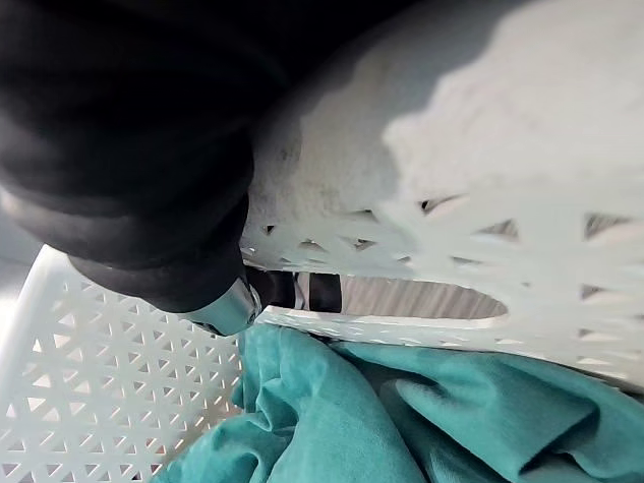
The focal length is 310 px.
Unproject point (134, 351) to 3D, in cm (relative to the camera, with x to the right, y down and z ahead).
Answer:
(-9.8, 5.7, 15.7)

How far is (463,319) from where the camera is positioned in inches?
3.75

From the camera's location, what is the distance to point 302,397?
0.129m

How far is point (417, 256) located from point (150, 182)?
0.177 feet

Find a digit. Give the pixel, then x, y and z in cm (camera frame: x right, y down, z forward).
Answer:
(230,309), at (-2.5, 1.8, 8.2)

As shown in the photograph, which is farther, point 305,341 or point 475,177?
point 305,341

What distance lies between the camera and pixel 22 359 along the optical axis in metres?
0.123

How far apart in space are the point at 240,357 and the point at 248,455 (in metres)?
0.055

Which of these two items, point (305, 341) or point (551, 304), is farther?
point (305, 341)

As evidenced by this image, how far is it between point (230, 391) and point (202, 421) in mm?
22

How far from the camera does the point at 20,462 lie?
0.397ft

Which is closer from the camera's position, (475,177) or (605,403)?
(475,177)

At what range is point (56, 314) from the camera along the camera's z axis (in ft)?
0.430

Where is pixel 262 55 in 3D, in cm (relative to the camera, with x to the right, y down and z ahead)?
(-0.9, -2.7, 4.6)

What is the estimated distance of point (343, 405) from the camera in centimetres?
11.2

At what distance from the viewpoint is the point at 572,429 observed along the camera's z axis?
0.089m

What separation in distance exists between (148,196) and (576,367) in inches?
4.79

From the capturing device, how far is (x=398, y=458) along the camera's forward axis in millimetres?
97
